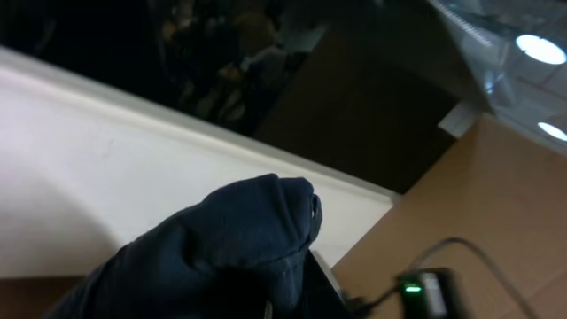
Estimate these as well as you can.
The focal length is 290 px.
(1) The point at <475, 158> closer than the point at <339, 135>? Answer yes or no.
Solution: No
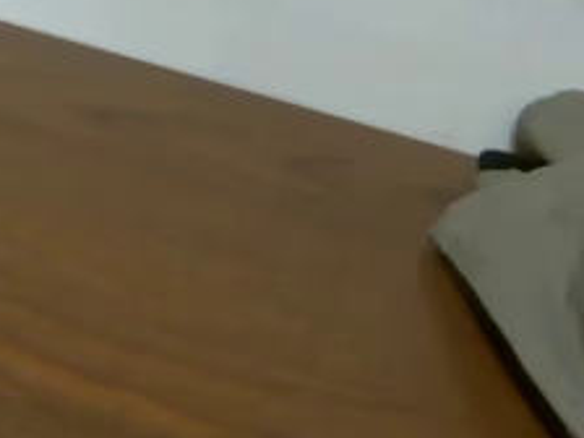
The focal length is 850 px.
(2) The point at <254, 306> closer than the point at <554, 95>? Answer yes or no.
Solution: Yes
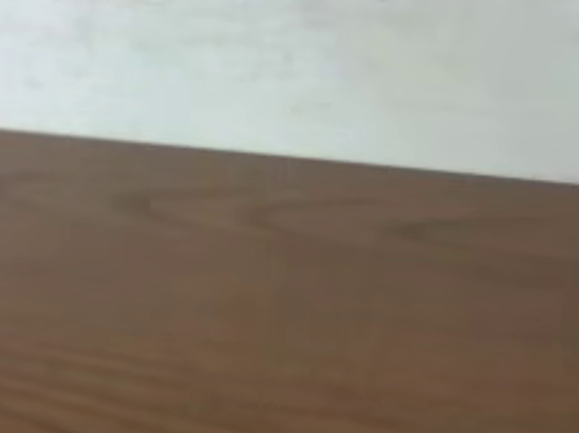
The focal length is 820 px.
(3) The point at <106, 51> closer than the point at <176, 416>? Answer yes or no.
Solution: No
